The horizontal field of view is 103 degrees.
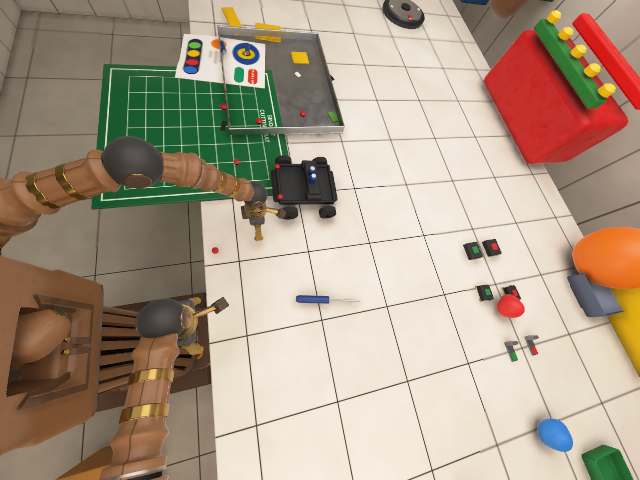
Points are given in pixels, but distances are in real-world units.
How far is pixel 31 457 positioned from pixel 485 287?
212.1 centimetres

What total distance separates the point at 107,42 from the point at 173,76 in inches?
64.47

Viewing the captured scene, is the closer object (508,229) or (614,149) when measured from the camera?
(508,229)

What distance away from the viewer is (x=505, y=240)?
1.154m

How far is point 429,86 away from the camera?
1430mm

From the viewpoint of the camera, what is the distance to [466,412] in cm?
86.8

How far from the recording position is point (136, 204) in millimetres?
893

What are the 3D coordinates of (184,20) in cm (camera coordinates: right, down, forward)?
(-118.6, -192.1, 224.3)

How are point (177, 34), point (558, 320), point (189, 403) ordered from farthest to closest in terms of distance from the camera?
point (177, 34)
point (189, 403)
point (558, 320)

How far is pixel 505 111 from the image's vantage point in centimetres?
139.9

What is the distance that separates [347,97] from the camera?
1.279 meters

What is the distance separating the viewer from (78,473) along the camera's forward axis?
3.141 ft

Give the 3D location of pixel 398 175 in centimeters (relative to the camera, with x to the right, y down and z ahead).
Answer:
(35.8, -29.4, 116.8)

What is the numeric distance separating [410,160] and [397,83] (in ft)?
1.648

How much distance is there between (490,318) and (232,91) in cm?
144.5

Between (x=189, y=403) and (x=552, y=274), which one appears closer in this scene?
(x=552, y=274)

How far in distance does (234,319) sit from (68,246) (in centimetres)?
136.0

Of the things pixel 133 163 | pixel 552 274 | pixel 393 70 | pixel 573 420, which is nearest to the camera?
pixel 133 163

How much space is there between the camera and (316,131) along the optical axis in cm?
114.0

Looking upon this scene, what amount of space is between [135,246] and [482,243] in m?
1.875

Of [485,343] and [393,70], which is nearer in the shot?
[485,343]

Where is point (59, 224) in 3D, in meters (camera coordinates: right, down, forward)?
(-1.537, -0.091, 1.512)

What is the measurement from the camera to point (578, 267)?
1.119 m
